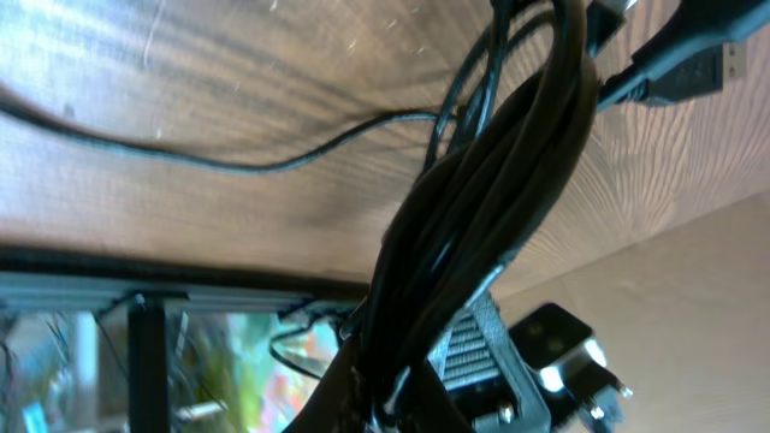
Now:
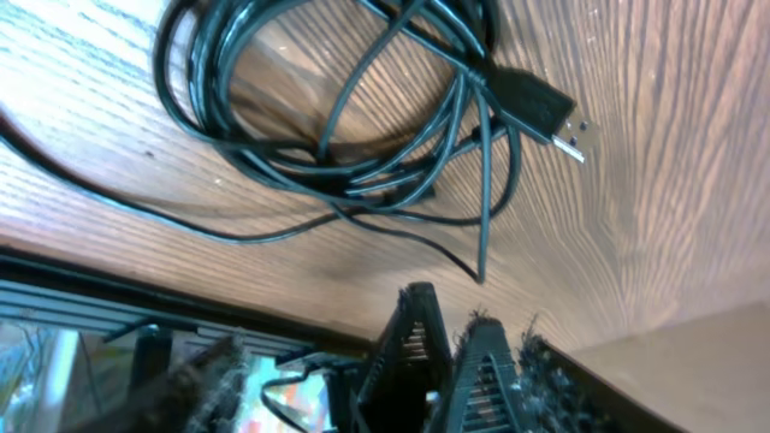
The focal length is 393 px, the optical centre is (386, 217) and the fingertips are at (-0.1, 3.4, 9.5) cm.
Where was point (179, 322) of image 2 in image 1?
[167, 291]
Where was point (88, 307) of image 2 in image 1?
[63, 288]
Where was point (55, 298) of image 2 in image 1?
[22, 283]
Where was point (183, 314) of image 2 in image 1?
[169, 281]
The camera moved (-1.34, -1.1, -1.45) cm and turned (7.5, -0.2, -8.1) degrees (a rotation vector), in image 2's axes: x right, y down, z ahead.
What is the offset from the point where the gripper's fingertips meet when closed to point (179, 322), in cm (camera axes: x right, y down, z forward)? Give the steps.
In image 1: (167, 291)
Lens distortion: small
Without the rotation = (167, 291) rotated by (-7.5, 0.2, 8.1) degrees = (150, 313)
Disparity in x = 150 - 179 = -29 px
Pixels from centre = 150 - 386 = -236 px
Depth = (focal length * move right - pixels from centre * move ahead) / disparity = (393 * (-1.34) - (-236) * (-1.45)) / (-29) = (-526.62 - 342.2) / (-29) = -868.82 / (-29) = 30.0 cm
Right of the camera: about -15.9 cm
Down from the camera: about 8.2 cm
From the fingertips = (right, down, depth) - fingertips = (-15.9, 8.2, 30.0) - (-0.1, 3.4, 9.5) = (-15.8, 4.8, 20.5) cm
Between the fingers? no
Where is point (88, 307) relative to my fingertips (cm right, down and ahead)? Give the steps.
In image 1: (63, 288)
Lens distortion: small
Without the rotation = (63, 288) rotated by (-7.5, 0.2, 8.1) degrees = (47, 294)
Disparity in x = 47 - 88 = -41 px
Pixels from centre = 47 - 386 = -339 px
Depth = (focal length * move right - pixels from centre * move ahead) / disparity = (393 * (-1.34) - (-339) * (-1.45)) / (-41) = (-526.62 - 491.55) / (-41) = -1018.17 / (-41) = 24.8 cm
Right of the camera: about -19.1 cm
Down from the camera: about 5.8 cm
From the fingertips = (right, down, depth) - fingertips = (-19.1, 5.8, 24.8) - (-0.1, 3.4, 9.5) = (-19.0, 2.4, 15.3) cm
Between the fingers? no
